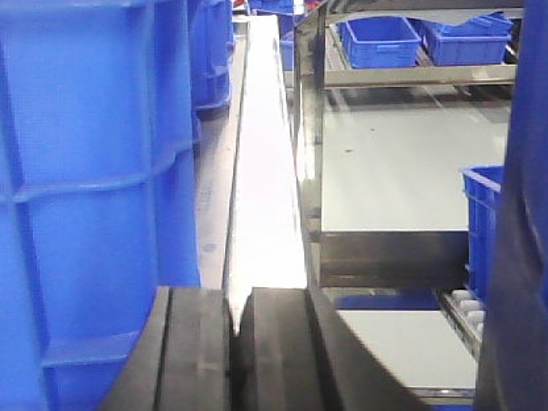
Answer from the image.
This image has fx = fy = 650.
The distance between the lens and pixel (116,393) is 3.4 inches.
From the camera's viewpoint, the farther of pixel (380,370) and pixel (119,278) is pixel (119,278).
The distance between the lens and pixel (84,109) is 6.9 inches.
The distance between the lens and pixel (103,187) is 7.3 inches.
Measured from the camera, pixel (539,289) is 7.4 inches away.
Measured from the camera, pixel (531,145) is 7.9 inches away.
